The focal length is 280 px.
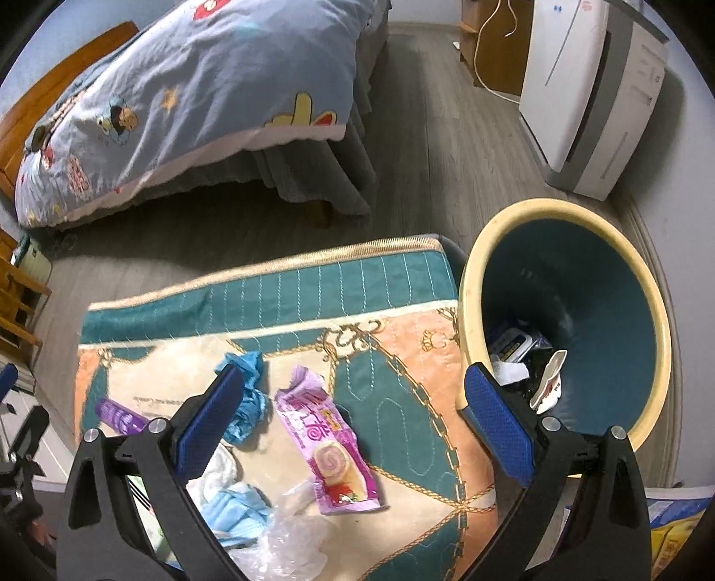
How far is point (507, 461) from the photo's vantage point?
0.212ft

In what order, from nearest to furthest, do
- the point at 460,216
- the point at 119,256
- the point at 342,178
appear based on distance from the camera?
the point at 342,178, the point at 460,216, the point at 119,256

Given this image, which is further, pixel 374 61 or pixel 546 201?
pixel 374 61

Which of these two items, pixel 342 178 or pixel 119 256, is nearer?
pixel 342 178

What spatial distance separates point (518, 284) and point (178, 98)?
1.796 feet

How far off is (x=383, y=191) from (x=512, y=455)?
2.004 ft

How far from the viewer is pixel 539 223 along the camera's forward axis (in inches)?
8.88

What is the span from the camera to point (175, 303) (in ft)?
0.818

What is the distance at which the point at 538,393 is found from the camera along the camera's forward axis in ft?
0.936

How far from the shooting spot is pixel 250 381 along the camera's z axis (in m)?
0.198

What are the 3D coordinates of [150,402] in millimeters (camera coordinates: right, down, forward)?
(-214, 115, 214)

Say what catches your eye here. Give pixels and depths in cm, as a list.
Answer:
- purple snack wrapper (331,447): 16.8 cm
- yellow-rimmed bin (474,286): 19.0 cm
- blue mask (237,505): 14.3 cm
- crumpled blue paper (250,393): 19.5 cm

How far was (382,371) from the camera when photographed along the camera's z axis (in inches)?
7.99

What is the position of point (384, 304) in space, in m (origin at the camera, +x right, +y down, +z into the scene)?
(0.025, 0.009, 0.225)

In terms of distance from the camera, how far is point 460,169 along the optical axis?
613 mm

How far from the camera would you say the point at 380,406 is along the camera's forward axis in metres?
0.192

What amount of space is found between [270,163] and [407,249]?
0.274m

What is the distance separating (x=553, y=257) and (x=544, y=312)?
0.376 ft
